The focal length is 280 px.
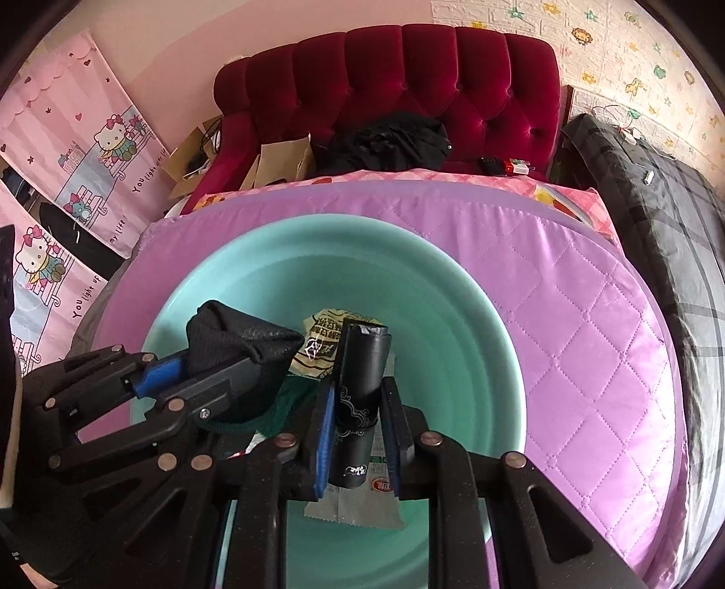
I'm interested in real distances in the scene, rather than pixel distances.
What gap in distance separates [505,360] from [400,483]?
0.291 ft

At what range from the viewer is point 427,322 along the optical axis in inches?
7.09

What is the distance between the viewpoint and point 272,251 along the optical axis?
20.5cm

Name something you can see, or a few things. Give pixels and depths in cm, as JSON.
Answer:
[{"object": "sofa", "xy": [407, 77], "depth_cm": 63.7}, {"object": "basin", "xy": [476, 317], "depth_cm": 14.1}, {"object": "quilted mat", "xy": [589, 340], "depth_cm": 18.9}]

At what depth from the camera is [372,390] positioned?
11.0 cm

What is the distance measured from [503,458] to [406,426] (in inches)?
1.32

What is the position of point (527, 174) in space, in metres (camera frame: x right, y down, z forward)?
(0.585, -0.481, 0.740)

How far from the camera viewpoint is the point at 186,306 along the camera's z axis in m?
0.197

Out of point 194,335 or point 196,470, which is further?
point 194,335

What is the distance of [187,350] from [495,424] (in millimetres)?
161

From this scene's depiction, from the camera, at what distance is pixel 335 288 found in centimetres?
22.1

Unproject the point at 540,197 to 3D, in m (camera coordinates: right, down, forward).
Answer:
(0.245, -0.157, 0.291)

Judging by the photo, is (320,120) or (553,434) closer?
(553,434)

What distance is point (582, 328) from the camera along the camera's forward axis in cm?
19.5

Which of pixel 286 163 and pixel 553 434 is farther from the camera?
pixel 286 163

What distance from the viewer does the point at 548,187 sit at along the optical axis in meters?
0.296

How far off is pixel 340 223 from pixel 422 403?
14.3cm

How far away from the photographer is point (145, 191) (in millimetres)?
1003
